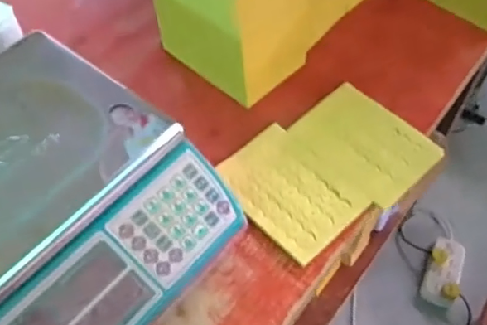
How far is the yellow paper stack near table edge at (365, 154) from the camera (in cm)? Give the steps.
Edge pixels: (320, 102), (409, 190)
Physical size ≈ 15.7 cm
Size in pixels = √((409 - 320)² + (190 - 102)²) = 125 px
Focal length ≈ 520 px
Distance = focal length × physical size / size in pixels = 520 × 15.7 / 125 = 65.3 cm
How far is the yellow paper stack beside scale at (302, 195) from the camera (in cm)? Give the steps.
Edge pixels: (244, 146), (336, 238)
Physical size ≈ 15.2 cm
Size in pixels = √((336 - 244)² + (238 - 146)²) = 130 px
Distance = focal length × physical size / size in pixels = 520 × 15.2 / 130 = 60.8 cm
